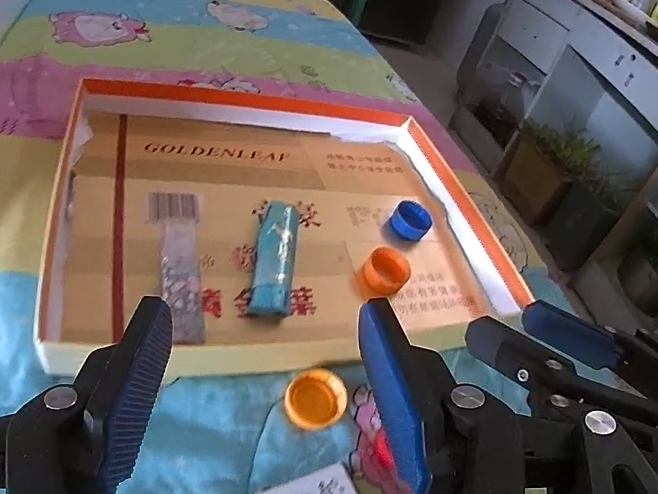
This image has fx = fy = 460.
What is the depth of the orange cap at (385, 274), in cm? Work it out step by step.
True size ≈ 3.1 cm
Edge pixels: (368, 256), (400, 289)
Size in the image = √((400 − 368)² + (289 − 256)²) = 46 px
Distance from the camera = focal length × true size ÷ size in the image = 460 × 3.1 ÷ 46 = 31.0 cm
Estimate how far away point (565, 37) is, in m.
1.182
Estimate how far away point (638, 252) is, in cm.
102.6
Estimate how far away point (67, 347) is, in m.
0.173
